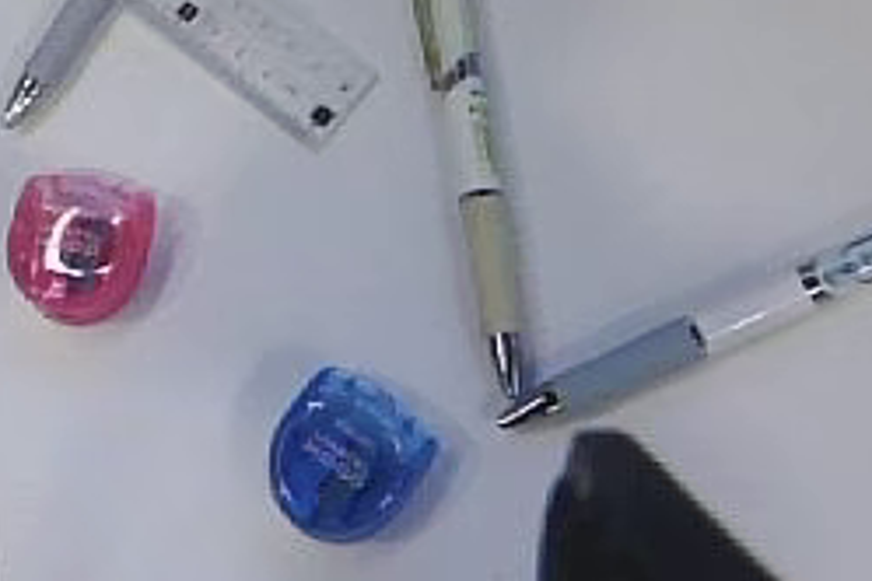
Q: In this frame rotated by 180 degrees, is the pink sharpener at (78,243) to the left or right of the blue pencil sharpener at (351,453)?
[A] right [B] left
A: [A] right
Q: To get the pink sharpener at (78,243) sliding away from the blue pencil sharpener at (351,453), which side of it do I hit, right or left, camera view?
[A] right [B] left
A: [A] right
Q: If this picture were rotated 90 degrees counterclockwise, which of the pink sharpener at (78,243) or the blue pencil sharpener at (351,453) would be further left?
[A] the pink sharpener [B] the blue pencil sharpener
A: [A] the pink sharpener
